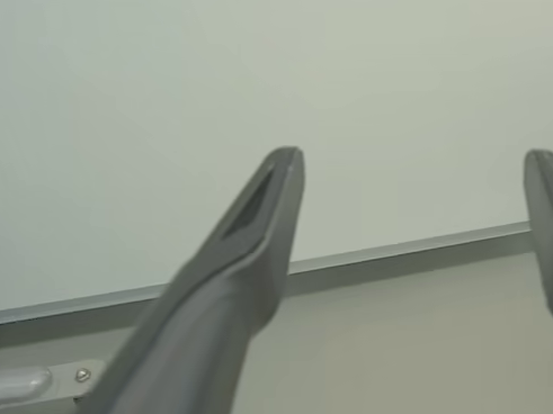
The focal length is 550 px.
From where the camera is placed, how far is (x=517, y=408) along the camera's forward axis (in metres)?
0.626

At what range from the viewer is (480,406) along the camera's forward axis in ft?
2.094

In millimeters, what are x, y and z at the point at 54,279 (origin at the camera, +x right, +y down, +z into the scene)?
(-261, 85, 749)

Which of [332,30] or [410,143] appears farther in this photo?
[410,143]

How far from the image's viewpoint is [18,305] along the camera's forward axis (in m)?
0.768

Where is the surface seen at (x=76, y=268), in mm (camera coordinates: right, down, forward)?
(-235, 71, 743)

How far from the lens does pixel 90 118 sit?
636 mm

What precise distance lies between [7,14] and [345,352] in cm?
53.5

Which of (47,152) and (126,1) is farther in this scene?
(47,152)

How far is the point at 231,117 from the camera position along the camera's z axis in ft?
2.121

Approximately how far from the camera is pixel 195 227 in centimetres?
72.3

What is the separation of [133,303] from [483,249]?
1.690 ft

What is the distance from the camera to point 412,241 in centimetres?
77.0

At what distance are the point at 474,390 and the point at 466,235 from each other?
0.712 feet

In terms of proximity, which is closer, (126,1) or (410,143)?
(126,1)

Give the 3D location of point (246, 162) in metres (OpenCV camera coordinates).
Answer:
(-0.033, -0.053, 0.678)

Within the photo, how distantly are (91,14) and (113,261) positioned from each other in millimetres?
307

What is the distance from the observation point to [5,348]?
2.702 feet

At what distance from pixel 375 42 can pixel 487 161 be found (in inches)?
9.32

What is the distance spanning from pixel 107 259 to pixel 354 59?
1.272ft

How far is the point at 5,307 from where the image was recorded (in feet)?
2.515
